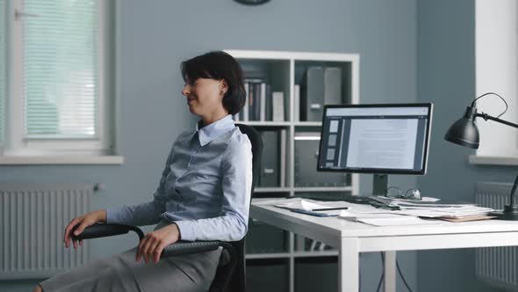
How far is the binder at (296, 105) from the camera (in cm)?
343.6
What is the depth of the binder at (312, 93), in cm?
344.7
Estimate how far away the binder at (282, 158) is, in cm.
337.7
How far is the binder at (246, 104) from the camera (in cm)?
337.9
